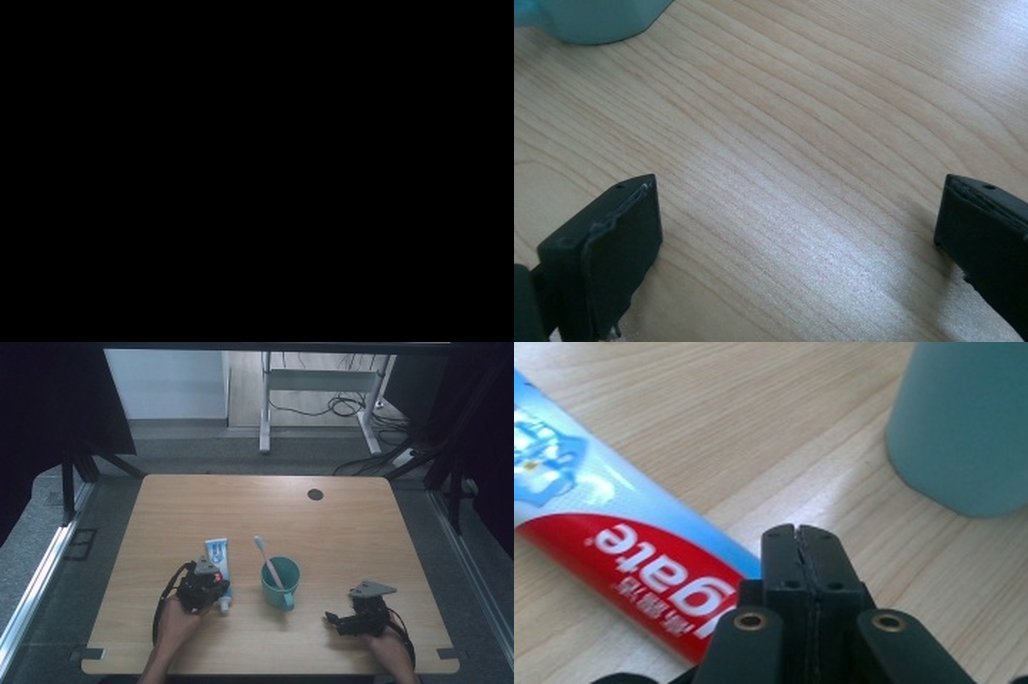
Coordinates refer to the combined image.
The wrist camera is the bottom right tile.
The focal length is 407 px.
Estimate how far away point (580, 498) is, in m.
0.126
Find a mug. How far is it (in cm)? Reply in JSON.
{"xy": [1027, 417], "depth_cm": 12.1}
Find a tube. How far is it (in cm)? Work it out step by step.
Pixel: (559, 483)
Edge pixels: (536, 544), (604, 446)
Apparent span = √((604 − 536)² + (544 − 446)²) = 119 px
True span ≈ 4.1 cm
Depth = focal length × true span ÷ apparent span = 407 × 4.1 ÷ 119 = 14.0 cm
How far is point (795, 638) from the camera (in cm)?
8.5
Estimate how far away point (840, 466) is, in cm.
17.7
